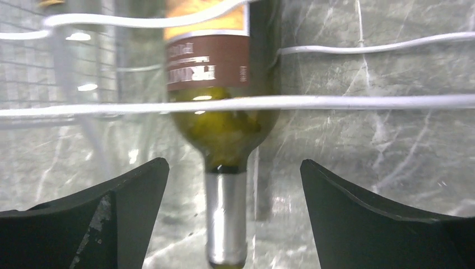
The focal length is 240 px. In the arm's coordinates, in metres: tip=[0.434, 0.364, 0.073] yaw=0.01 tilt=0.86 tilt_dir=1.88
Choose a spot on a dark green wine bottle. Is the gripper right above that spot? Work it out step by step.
Dark green wine bottle: at (223, 66)
Going straight down, the gripper lands at: (235, 162)
Error right in the picture ≈ 0.003 m
Error up in the picture ≈ 0.054 m
Picture right, in the arm's axes = (cos(yaw), sin(yaw)) = (cos(0.01), sin(0.01)) = (1.000, 0.010)
Picture up, in the arm's axes = (-sin(yaw), cos(yaw)) = (-0.010, 1.000)
Move = error right · picture right + error up · picture up = 0.003 · (1.000, 0.010) + 0.054 · (-0.010, 1.000) = (0.002, 0.054) m
Goal = tip + move = (0.434, 0.364) + (0.002, 0.054) = (0.436, 0.418) m
Distance to move = √(0.002² + 0.054²) = 0.054 m
Lined up (within 0.02 m)? 0.054 ≥ 0.02, so no
